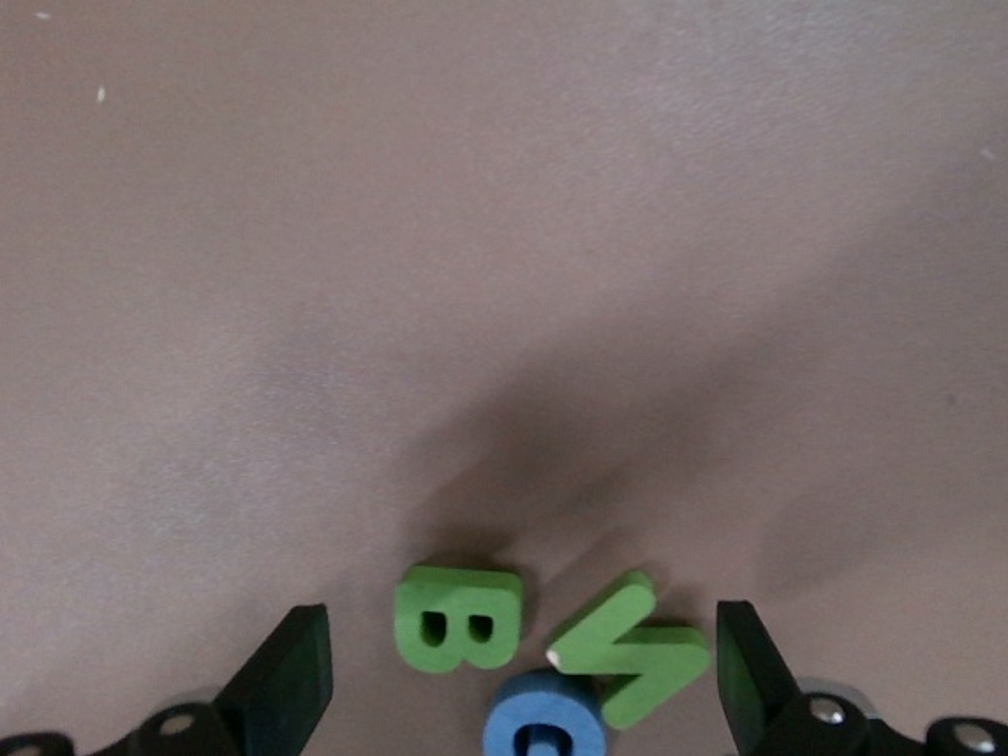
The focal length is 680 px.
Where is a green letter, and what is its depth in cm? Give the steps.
Position in the image: (455, 614)
Opposite edges: (395, 619), (520, 619)
Apparent size = 520 − 395 = 125 px
Real size ≈ 3.2 cm
Depth = focal length × real size / apparent size = 680 × 3.2 / 125 = 17.4 cm
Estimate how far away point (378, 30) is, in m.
0.150
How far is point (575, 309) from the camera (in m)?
0.159
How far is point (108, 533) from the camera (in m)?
0.178
